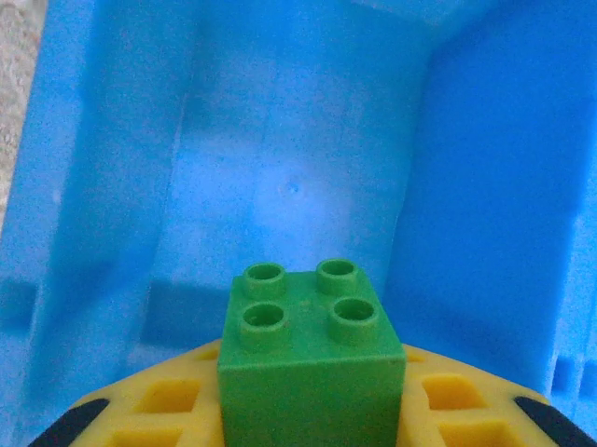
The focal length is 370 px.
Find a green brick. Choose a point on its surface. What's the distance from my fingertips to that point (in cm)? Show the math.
Where the fingertips would meet: at (308, 361), depth ≈ 9.3 cm
Green brick: at (311, 358), depth ≈ 6.3 cm
Ahead = object depth - fingertip depth = 6.3 - 9.3 = -3.0 cm
Right of the fingertips ≈ 0.0 cm
Down from the fingertips ≈ -1.2 cm
Total distance = sqrt(ahead^2 + right^2 + down^2) = sqrt((-3.0)^2 + 0.0^2 + (-1.2)^2) = 3.2 cm
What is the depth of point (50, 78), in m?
0.076
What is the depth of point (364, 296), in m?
0.080
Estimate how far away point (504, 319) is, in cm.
12.1
